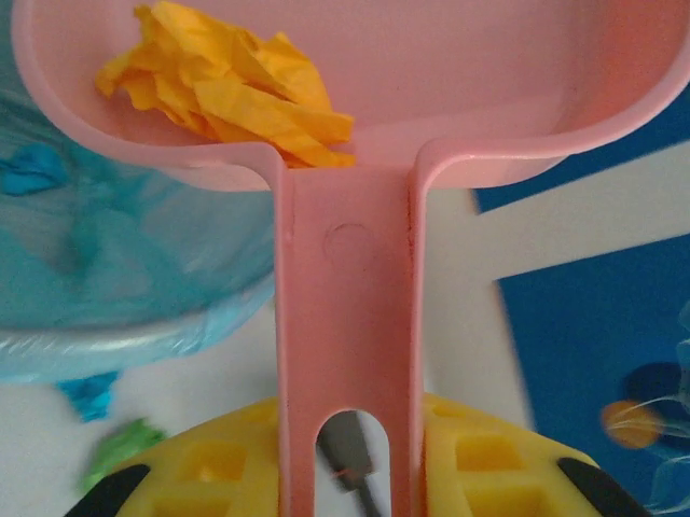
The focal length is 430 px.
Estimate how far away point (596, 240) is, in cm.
59.0
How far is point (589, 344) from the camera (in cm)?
59.5
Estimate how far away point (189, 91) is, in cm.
10.5
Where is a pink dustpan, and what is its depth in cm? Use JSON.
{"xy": [347, 312], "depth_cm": 7.5}
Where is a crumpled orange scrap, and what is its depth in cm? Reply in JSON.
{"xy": [232, 92], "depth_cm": 10.1}
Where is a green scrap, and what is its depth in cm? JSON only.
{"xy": [124, 447], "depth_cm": 34.5}
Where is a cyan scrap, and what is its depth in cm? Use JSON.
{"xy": [88, 393], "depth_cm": 34.1}
